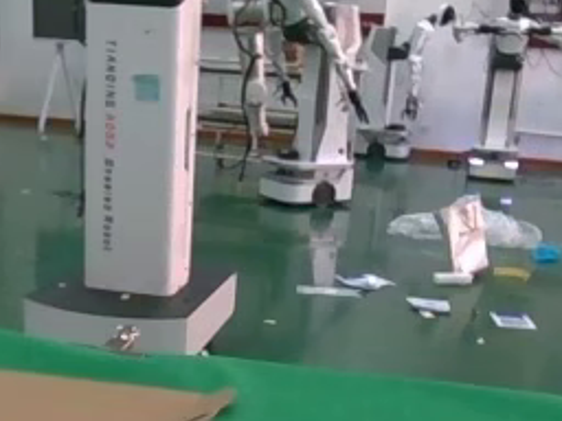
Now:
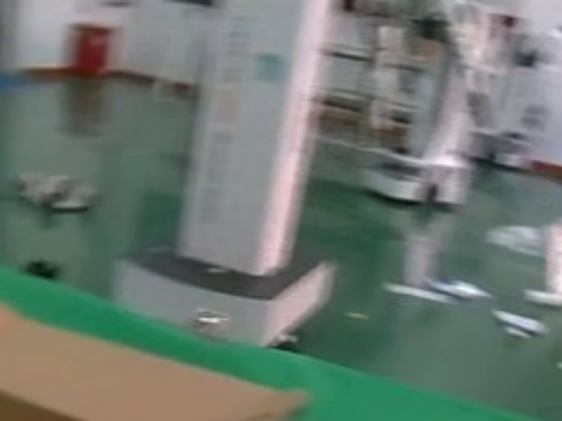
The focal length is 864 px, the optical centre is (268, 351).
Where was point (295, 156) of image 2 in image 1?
[187, 174]
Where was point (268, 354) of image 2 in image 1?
[190, 359]
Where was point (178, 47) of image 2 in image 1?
[54, 83]
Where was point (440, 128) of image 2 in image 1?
[327, 129]
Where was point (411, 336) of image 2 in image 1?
[328, 333]
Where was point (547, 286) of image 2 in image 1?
[452, 266]
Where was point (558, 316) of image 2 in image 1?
[466, 294]
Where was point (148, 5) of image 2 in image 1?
[16, 45]
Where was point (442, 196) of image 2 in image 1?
[339, 195]
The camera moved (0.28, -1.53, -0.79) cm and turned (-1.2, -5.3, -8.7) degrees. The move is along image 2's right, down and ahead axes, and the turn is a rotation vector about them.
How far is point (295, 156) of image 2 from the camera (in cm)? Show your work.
In image 1: (187, 174)
Lens distortion: small
Corrected for the turn = (187, 174) rotated by (1.2, 5.3, 8.7) degrees = (296, 151)
Disparity in y = 151 - 156 = -5 px, too small to triangulate
Depth by eye ≈ 264.7 cm
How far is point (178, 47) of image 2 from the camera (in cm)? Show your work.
In image 1: (54, 83)
Lens distortion: small
Corrected for the turn = (54, 83) rotated by (1.2, 5.3, 8.7) degrees = (179, 45)
Disparity in y = 45 - 47 = -2 px, too small to triangulate
Depth by eye ≈ 696.6 cm
